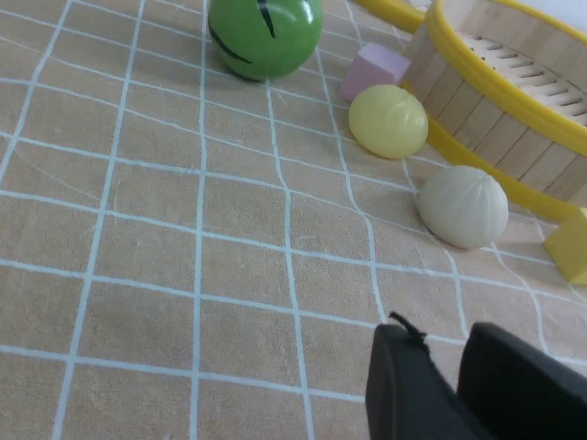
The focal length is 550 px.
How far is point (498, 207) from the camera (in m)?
0.32
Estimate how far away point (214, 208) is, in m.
0.29
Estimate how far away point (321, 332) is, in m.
0.26
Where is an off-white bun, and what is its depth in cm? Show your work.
Pixel: (463, 207)
Edges: (426, 178), (501, 234)
Size in the image = √((501 - 426)² + (234 - 178)²) = 94 px
Real size ≈ 5.4 cm
Depth = focal length · real size / size in the image = 550 · 5.4 / 94 = 31.6 cm
